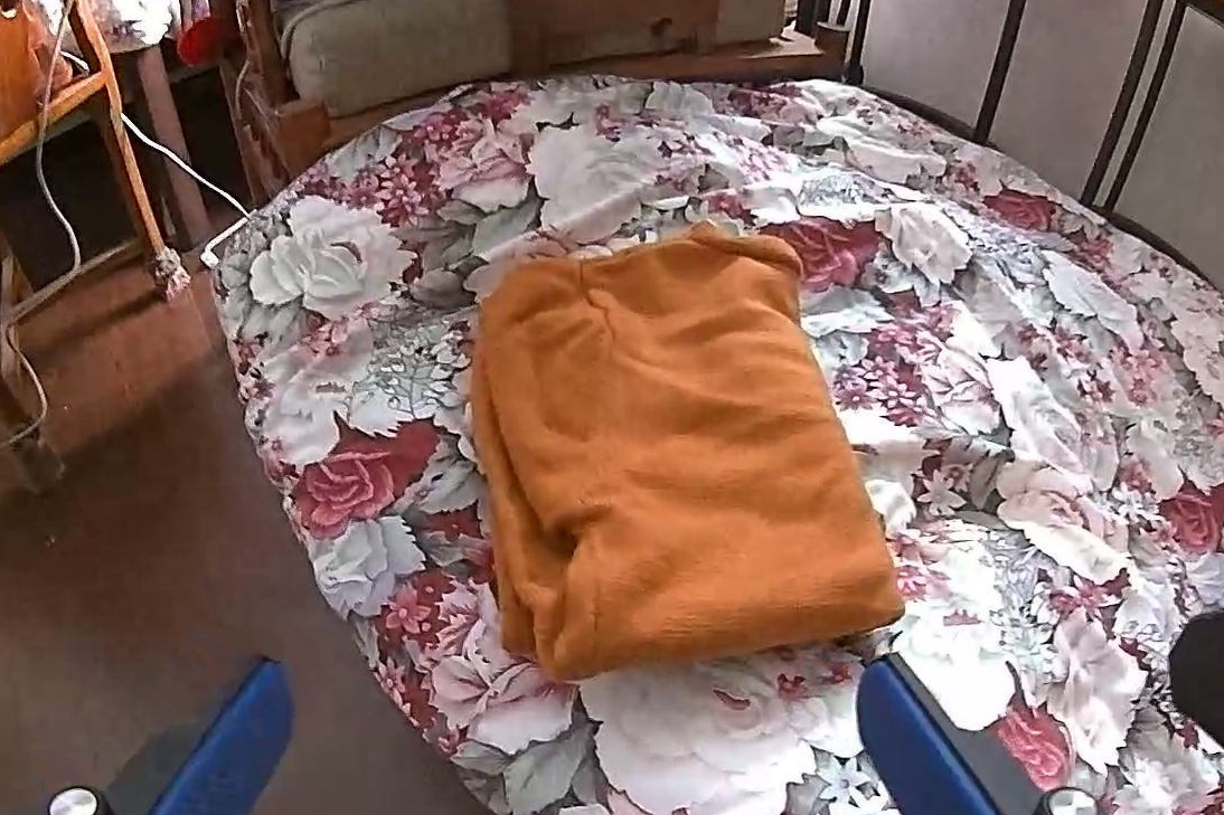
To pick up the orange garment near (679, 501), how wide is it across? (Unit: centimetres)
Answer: 14.5cm
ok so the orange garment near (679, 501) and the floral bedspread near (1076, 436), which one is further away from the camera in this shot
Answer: The floral bedspread
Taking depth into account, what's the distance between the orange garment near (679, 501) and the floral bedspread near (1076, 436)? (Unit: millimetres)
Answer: 301mm
